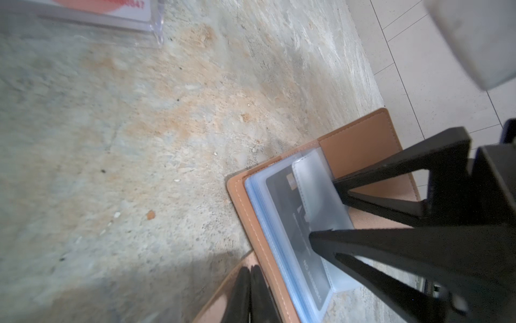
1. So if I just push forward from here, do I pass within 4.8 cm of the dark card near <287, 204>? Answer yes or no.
yes
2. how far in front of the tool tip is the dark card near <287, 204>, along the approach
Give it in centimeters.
Around 3.7 cm forward.
